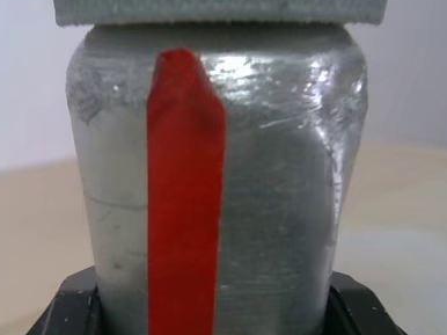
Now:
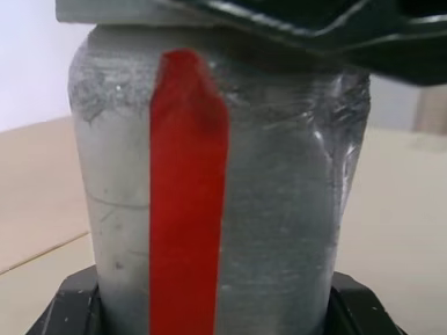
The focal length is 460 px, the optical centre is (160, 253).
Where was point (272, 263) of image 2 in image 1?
moved
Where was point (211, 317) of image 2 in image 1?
moved
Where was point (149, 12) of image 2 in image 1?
moved
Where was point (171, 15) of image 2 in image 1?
moved
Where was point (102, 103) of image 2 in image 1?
moved
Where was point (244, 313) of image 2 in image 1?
moved
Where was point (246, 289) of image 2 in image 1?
moved
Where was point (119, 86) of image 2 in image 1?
moved
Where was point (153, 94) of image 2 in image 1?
moved
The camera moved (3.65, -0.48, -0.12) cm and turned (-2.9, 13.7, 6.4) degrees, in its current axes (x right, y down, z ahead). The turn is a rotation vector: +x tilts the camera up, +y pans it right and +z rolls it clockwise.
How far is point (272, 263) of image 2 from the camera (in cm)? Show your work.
Match in image 1: it moved, so can't triangulate
Depth ≈ 6.3 cm
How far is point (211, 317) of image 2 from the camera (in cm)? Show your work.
Match in image 1: it moved, so can't triangulate
Depth ≈ 6.6 cm
